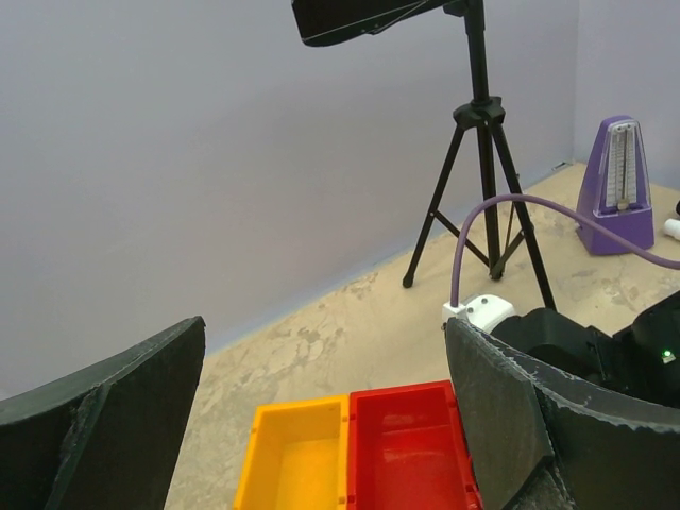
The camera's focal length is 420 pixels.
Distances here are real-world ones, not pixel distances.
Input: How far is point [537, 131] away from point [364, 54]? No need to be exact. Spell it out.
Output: forty-four centimetres
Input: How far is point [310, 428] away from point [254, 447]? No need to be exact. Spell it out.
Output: seven centimetres
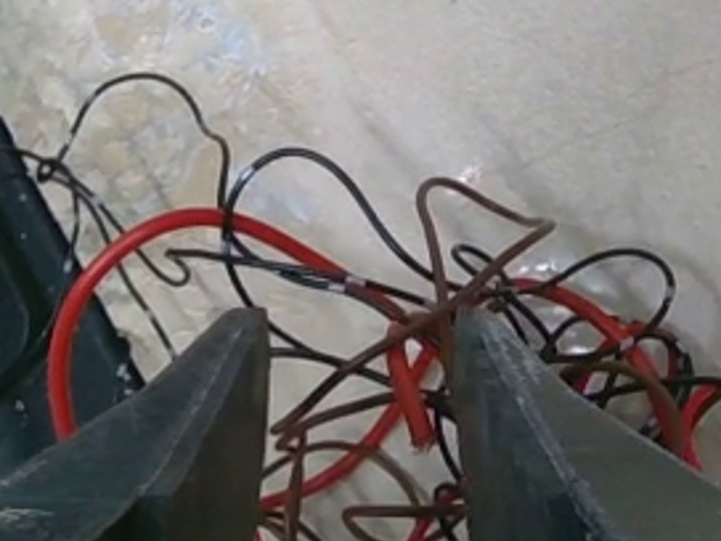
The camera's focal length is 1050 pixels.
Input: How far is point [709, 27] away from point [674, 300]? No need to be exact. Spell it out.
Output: five centimetres
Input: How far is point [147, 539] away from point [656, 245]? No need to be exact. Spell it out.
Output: fifteen centimetres
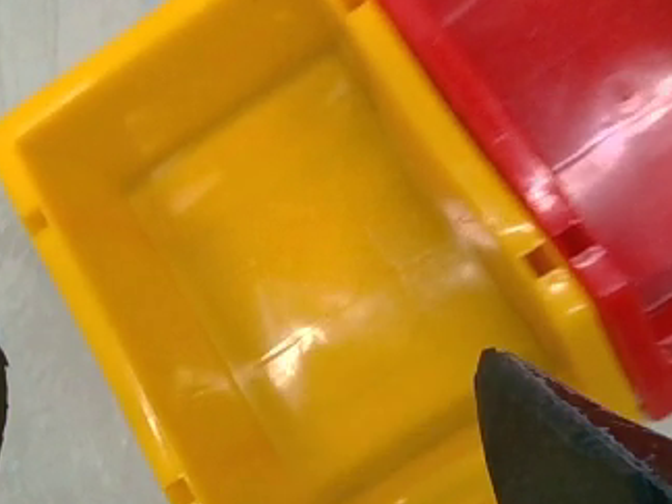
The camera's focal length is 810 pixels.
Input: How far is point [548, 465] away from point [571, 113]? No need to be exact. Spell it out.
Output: nineteen centimetres
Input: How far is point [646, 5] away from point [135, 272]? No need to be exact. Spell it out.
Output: twenty centimetres
